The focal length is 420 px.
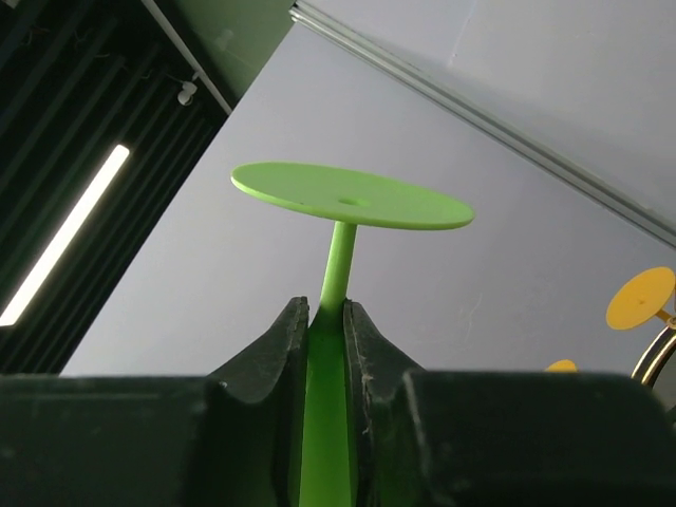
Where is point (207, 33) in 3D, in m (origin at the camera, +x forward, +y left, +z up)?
(1.947, 0.591, 1.065)

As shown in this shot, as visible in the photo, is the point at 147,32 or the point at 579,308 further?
the point at 147,32

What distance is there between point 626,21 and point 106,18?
2.189 m

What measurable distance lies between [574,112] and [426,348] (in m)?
0.480

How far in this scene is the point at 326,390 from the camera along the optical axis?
0.428 ft

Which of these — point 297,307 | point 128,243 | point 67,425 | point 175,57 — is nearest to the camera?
point 67,425

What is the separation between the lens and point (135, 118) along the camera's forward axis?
2.342 metres

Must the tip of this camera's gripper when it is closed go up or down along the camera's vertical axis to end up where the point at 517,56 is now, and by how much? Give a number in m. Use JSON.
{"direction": "up", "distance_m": 0.323}

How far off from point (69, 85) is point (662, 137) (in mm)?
2207

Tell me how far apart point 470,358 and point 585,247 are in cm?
30.9

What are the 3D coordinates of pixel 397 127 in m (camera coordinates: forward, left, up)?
(0.839, -0.132, 0.265)

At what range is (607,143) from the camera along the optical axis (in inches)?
26.40

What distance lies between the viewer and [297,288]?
825mm

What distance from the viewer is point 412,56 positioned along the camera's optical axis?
789 millimetres

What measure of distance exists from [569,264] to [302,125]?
0.597 metres

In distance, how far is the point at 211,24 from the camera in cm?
183.1

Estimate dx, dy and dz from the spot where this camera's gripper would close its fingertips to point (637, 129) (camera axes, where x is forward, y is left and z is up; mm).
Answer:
(454, -451, 207)

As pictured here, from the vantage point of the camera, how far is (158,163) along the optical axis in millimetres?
2629

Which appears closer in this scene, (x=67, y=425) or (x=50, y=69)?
(x=67, y=425)

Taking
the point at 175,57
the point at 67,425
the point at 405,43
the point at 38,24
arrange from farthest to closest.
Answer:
the point at 175,57
the point at 38,24
the point at 405,43
the point at 67,425

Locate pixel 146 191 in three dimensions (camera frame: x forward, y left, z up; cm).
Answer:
(267.8, 120.6, 43.2)

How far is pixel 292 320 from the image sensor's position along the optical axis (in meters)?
0.118

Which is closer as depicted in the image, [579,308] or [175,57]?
[579,308]

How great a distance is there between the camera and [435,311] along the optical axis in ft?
2.661

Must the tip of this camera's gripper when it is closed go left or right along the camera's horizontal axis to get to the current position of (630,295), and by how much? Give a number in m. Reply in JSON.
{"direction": "right", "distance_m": 0.303}

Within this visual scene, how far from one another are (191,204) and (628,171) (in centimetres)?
81.5

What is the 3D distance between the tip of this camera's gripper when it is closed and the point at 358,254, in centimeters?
68.2
